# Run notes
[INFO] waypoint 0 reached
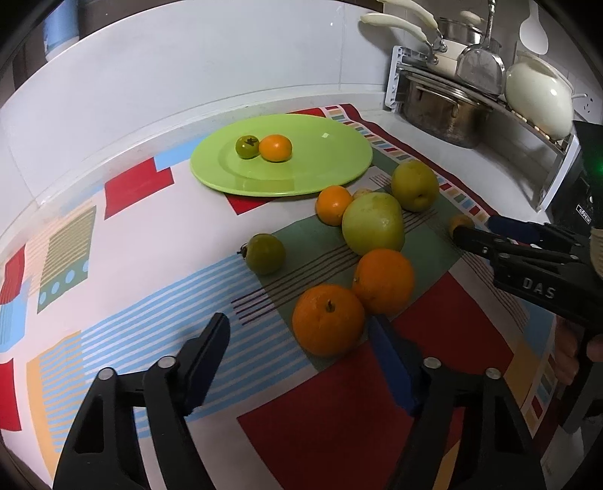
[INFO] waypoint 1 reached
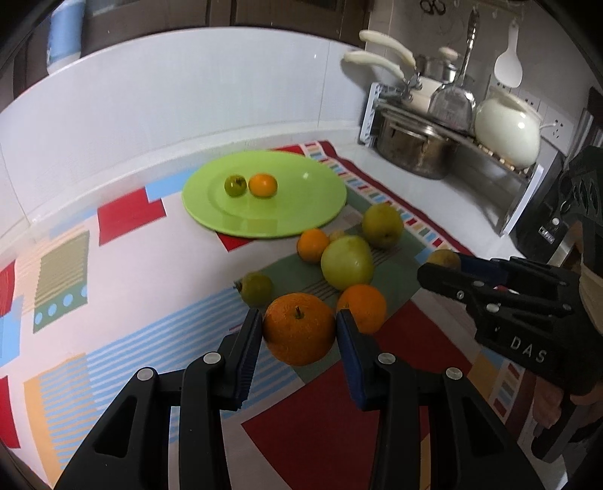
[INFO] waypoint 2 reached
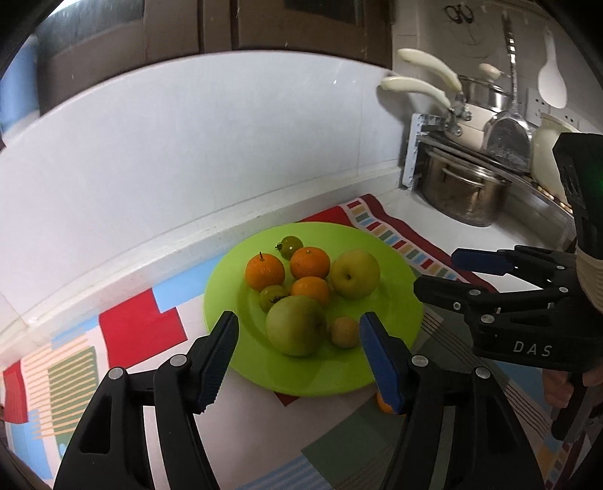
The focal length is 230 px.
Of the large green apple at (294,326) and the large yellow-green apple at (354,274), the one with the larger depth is the large yellow-green apple.
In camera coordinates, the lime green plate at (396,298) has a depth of 22 cm.
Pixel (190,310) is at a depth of 23 cm.
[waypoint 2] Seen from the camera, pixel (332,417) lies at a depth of 15 cm.
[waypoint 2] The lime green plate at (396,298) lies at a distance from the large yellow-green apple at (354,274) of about 6 cm.
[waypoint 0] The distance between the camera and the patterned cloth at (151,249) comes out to 18 cm.
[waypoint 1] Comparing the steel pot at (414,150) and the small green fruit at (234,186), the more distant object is the steel pot.
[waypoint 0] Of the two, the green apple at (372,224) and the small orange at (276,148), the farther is the small orange.
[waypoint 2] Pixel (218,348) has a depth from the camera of 9 cm.
